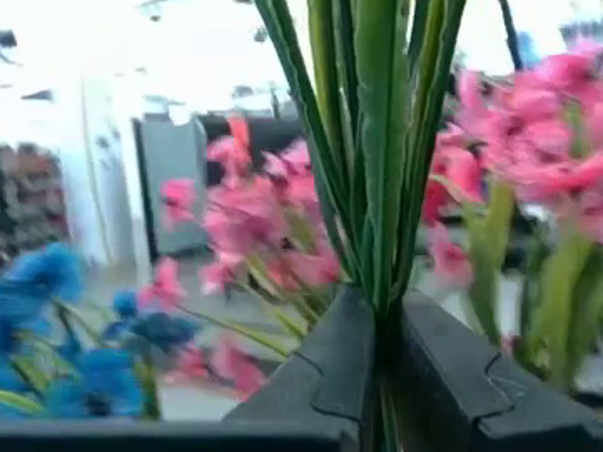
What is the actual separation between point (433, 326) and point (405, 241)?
1.7cm

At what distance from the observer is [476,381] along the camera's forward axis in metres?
0.066

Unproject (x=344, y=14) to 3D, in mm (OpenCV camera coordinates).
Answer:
(7, -36, 91)

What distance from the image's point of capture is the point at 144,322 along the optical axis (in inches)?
11.13

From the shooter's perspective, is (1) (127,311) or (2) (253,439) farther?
(1) (127,311)

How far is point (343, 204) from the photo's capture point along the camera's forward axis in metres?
0.099

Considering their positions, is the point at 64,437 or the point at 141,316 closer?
the point at 64,437

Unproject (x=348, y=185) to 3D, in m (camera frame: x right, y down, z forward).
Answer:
(0.009, -0.007, 0.098)

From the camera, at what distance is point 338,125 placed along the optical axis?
3.77 inches

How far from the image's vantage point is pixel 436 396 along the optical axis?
0.069 m

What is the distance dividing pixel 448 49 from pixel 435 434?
6.0cm

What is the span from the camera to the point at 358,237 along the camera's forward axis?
9.9 cm

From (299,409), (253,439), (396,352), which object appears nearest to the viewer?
(253,439)

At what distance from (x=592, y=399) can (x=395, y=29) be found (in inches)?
28.25

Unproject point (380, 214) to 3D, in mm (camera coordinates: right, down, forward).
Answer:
(14, -2, 93)

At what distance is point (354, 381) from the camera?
0.218ft

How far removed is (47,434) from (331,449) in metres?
0.018

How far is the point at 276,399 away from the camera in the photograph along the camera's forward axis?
6.3 cm

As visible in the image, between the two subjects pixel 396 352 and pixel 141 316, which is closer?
pixel 396 352

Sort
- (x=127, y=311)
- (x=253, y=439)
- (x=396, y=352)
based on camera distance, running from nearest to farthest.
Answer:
(x=253, y=439) < (x=396, y=352) < (x=127, y=311)

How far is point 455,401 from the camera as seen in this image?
0.205 ft

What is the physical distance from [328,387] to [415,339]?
0.067 feet
